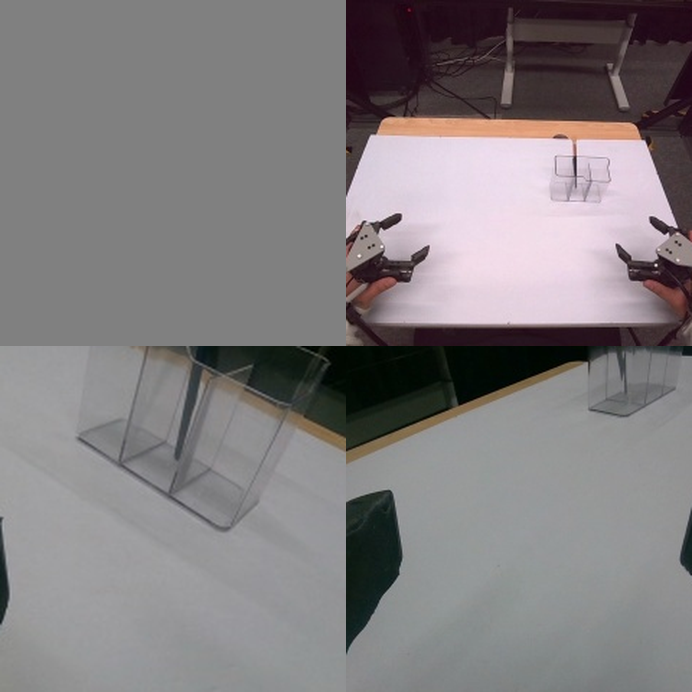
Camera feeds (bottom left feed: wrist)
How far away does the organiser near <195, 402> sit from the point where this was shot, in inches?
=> About 8.9 in.
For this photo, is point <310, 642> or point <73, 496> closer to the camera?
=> Point <310, 642>.
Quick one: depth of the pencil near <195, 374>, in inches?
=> About 8.6 in.
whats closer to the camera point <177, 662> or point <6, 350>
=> Point <177, 662>.
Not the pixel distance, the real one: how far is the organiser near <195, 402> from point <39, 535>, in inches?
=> About 4.3 in.
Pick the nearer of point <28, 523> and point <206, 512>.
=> Point <28, 523>.
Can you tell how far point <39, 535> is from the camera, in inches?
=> About 8.3 in.
